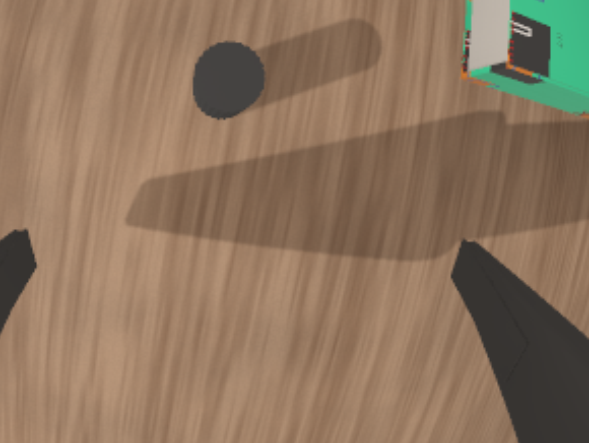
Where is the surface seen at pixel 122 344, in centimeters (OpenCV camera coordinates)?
(-5.2, 4.0, 13.4)

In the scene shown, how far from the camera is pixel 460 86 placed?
14.5 cm

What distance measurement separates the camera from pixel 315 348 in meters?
0.148

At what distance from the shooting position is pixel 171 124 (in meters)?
0.126

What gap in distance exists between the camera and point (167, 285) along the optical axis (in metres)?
0.133

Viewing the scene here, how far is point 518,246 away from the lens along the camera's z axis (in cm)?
16.1

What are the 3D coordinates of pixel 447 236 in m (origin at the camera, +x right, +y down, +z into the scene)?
(0.053, 0.007, 0.152)

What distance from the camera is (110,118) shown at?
121 millimetres

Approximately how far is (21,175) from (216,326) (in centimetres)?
7.5

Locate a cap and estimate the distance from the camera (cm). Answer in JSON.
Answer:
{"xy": [228, 80], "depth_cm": 9.9}

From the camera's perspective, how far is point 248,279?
13.9 cm

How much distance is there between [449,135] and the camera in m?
0.146
